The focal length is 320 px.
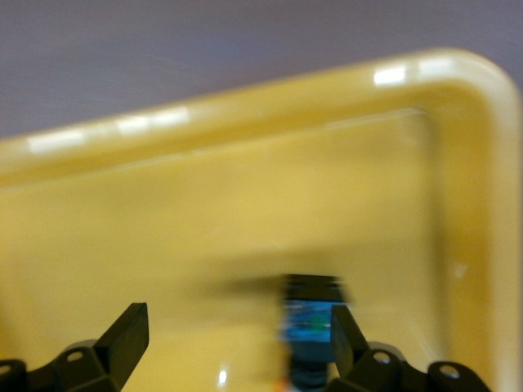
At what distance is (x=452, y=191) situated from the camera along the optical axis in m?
0.18

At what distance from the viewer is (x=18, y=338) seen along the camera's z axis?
0.689 ft

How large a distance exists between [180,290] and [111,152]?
9.4cm

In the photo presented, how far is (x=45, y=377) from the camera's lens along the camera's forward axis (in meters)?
0.10

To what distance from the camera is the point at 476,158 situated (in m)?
0.17

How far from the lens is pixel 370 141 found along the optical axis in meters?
0.17

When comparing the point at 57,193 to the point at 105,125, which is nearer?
the point at 105,125

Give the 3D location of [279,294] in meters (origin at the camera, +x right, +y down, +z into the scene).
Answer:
(0.010, 0.062, 0.200)

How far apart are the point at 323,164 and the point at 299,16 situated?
7.8 cm

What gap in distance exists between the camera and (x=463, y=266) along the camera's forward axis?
0.614 feet

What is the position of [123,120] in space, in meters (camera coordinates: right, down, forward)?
(-0.070, -0.038, 0.157)

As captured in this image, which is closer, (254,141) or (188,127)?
(188,127)

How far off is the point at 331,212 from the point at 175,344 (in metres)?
0.14

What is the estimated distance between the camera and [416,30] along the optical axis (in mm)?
162

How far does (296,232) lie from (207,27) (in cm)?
12.3

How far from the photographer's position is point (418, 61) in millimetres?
152
